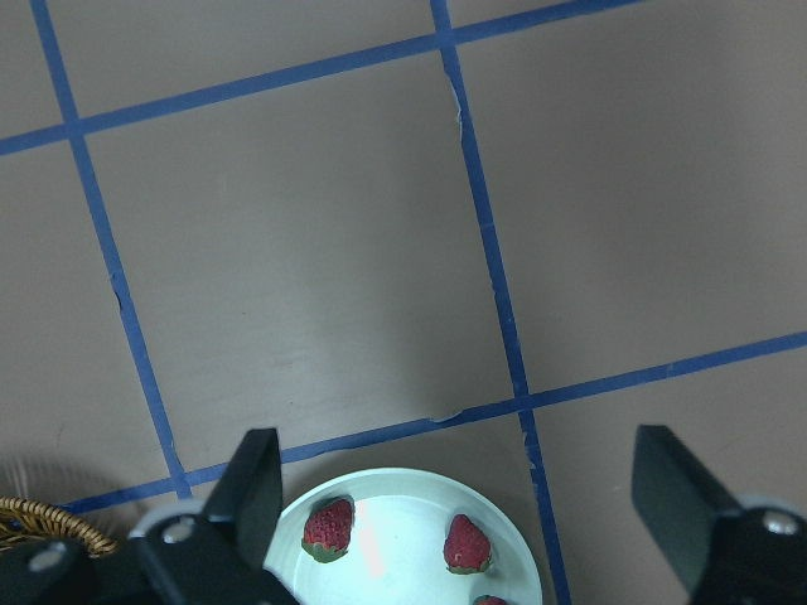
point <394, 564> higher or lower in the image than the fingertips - lower
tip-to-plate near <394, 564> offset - left 3 centimeters, then down 19 centimeters, then forward 21 centimeters
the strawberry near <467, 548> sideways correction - right 2 centimeters
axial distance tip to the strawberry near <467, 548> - 19 centimeters
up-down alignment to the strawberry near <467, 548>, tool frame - down 16 centimeters
